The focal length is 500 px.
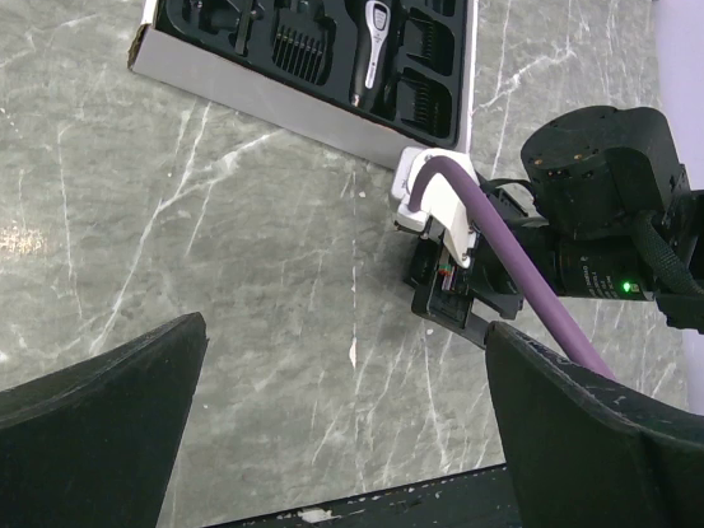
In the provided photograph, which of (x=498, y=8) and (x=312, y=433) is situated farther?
(x=498, y=8)

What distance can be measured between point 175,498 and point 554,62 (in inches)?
25.29

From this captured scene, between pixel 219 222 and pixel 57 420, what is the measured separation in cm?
30.2

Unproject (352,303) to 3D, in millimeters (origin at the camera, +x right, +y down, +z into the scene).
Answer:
(0, 34, 425)

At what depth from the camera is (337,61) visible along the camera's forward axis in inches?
15.10

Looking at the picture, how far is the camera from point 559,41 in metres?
0.649

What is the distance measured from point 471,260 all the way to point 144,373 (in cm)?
27.5

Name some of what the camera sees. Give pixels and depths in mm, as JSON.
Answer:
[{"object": "black-and-silver clipper", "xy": [373, 18], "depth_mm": 412}, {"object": "white box", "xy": [262, 94], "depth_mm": 366}]

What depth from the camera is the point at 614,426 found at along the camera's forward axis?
72 millimetres

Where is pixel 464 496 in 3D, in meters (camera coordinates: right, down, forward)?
(0.106, 0.220, 0.463)

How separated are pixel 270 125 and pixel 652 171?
0.277m

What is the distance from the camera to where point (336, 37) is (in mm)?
386

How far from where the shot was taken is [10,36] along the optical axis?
0.314 meters

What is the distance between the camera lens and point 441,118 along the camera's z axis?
0.438 m

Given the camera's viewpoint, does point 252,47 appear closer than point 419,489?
Yes

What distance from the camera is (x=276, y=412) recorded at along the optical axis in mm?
377

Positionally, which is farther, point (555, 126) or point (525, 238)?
point (525, 238)

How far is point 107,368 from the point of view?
10.0 cm
